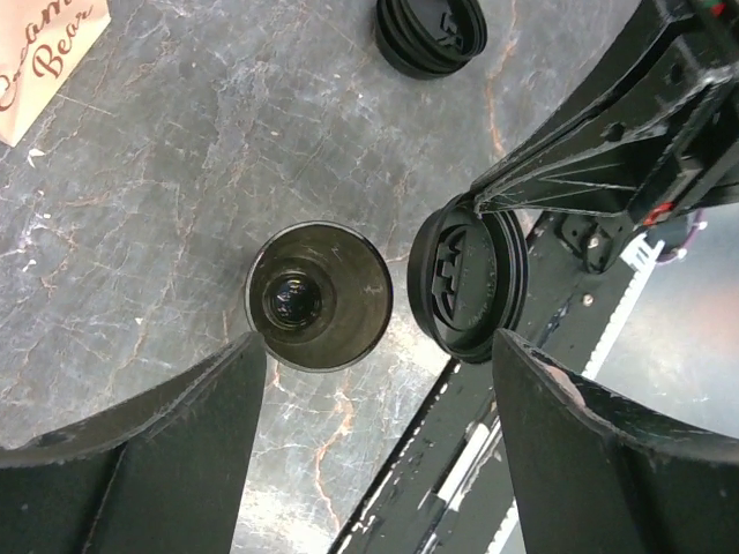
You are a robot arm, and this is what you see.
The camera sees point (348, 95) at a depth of 0.407 m.
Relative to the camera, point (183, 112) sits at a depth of 0.364 m.
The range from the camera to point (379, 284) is 0.314 m.
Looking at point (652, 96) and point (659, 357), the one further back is point (659, 357).
